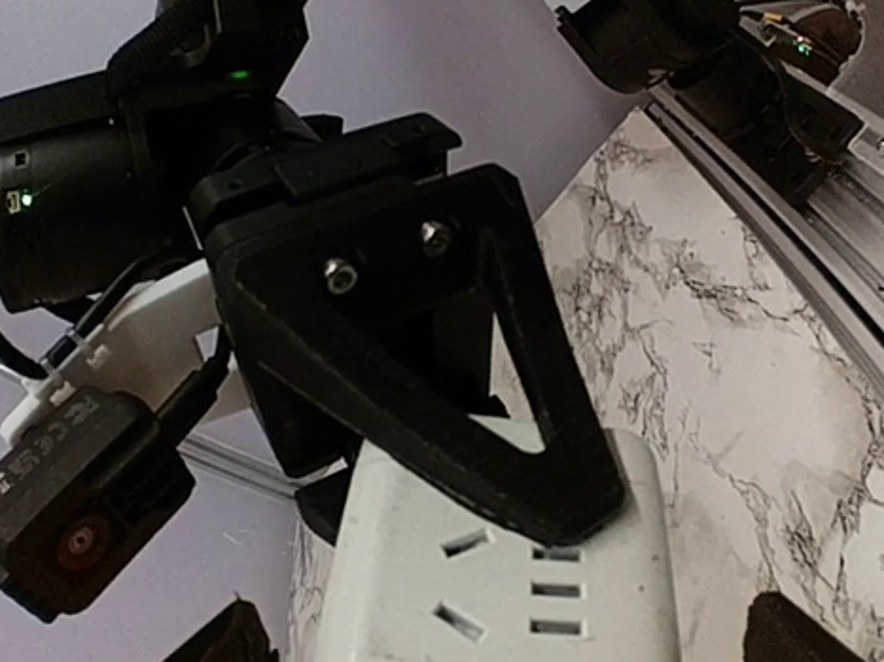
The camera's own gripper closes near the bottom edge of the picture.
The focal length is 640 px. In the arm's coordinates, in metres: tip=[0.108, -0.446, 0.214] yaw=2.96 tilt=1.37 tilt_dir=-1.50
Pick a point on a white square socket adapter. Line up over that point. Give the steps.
White square socket adapter: pixel (464, 634)
Going straight down, the gripper lands at: (506, 638)
Error right in the picture ≈ 0.005 m (measured in the arm's xy plane; from this camera angle, the point appears left of the landing spot)
Error up in the picture ≈ -0.003 m
Picture right, in the arm's axes = (cos(yaw), sin(yaw)) = (cos(2.96), sin(2.96)) = (-0.984, 0.181)
Picture up, in the arm's axes = (-sin(yaw), cos(yaw)) = (-0.181, -0.984)
Move = error right * picture right + error up * picture up = 0.005 * (-0.984, 0.181) + (-0.003) * (-0.181, -0.984) = (-0.004, 0.004) m
Target = tip + move = (0.108, -0.446) + (-0.004, 0.004) = (0.104, -0.442) m
Length of the move = sqrt((-0.004)^2 + 0.004^2) = 0.006 m
Already lined up (within 0.02 m)? 0.006 < 0.02, so yes
